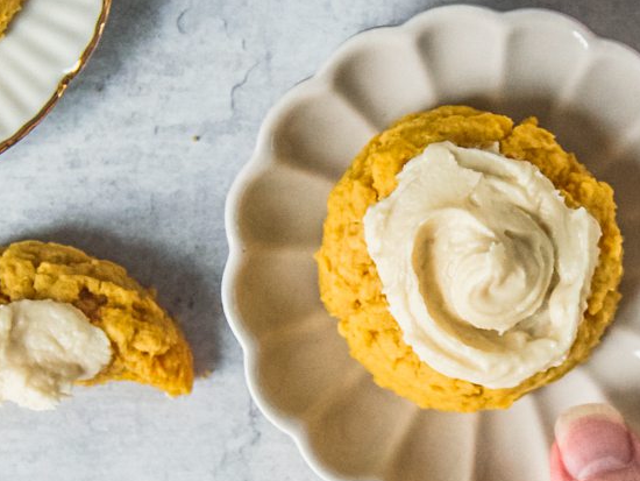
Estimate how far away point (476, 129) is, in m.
0.544
